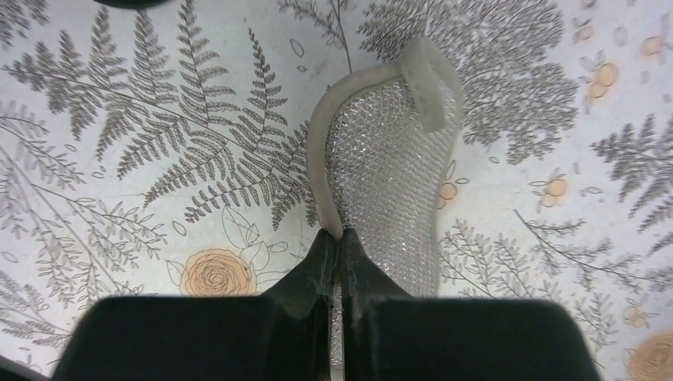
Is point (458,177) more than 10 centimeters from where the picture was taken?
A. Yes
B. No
A
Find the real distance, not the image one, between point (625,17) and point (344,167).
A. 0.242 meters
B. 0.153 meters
B
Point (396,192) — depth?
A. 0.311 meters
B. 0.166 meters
B
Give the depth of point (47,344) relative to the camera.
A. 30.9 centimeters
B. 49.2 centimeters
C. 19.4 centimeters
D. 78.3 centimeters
C
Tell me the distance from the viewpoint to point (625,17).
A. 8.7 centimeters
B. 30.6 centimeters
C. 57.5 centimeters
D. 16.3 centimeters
D
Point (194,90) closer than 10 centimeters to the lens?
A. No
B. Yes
A
